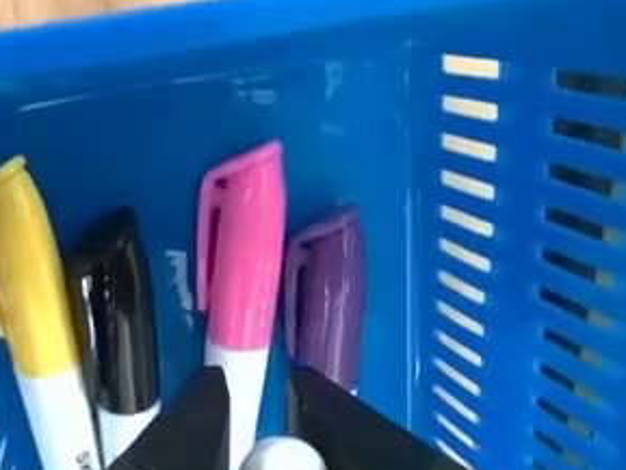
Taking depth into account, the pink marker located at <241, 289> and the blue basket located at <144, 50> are 7.0cm apart.
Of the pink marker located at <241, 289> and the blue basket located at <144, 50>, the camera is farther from the pink marker.
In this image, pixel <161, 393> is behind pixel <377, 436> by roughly 6.0cm.
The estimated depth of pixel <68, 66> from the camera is 6.1cm.
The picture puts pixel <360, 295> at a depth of 14.4cm.
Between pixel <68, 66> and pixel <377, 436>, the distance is 5.2cm.
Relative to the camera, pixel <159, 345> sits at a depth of 13.8cm.
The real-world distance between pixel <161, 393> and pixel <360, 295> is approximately 4.5cm.
